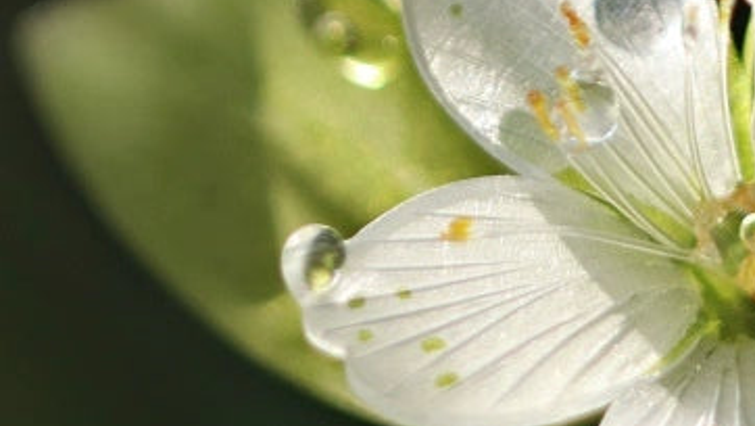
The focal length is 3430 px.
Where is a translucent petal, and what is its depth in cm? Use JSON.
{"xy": [497, 310], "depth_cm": 12.6}
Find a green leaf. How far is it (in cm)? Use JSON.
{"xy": [234, 130], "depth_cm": 13.5}
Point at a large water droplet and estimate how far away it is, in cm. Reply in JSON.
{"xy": [351, 13], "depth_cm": 13.4}
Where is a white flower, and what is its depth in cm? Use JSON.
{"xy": [743, 220], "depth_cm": 13.7}
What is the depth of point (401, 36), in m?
0.135
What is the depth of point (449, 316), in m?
0.124
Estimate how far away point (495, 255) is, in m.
0.127
